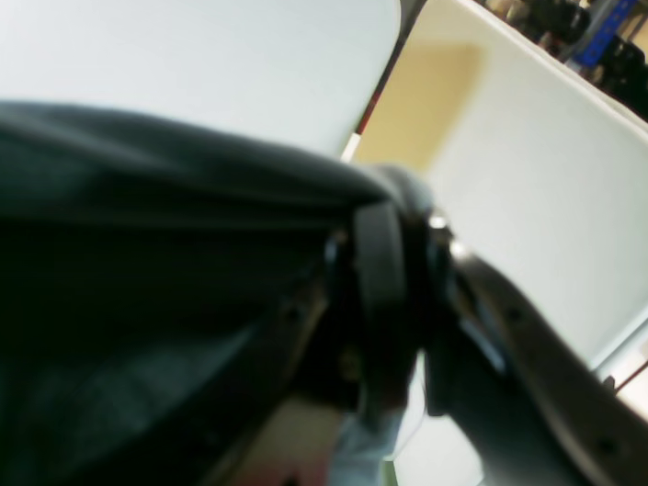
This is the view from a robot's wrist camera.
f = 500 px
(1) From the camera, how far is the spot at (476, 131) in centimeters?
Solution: 51.9 cm
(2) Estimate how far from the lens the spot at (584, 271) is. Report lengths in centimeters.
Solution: 35.6 cm
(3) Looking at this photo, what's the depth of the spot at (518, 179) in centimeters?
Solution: 44.4 cm
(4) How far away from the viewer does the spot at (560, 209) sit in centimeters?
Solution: 39.0 cm
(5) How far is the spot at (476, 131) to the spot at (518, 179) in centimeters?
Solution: 9.7 cm
